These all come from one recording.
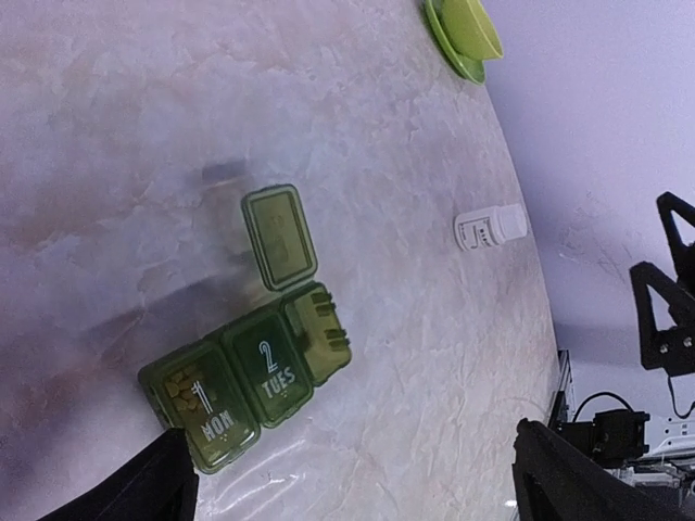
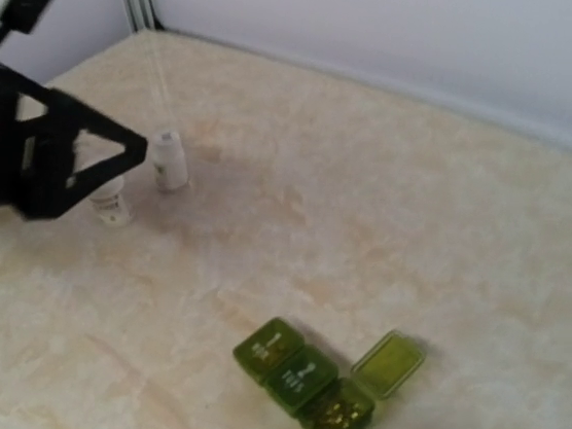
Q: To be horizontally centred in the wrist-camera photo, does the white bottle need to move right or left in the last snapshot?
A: Right
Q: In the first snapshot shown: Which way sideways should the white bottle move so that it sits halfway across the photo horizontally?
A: Left
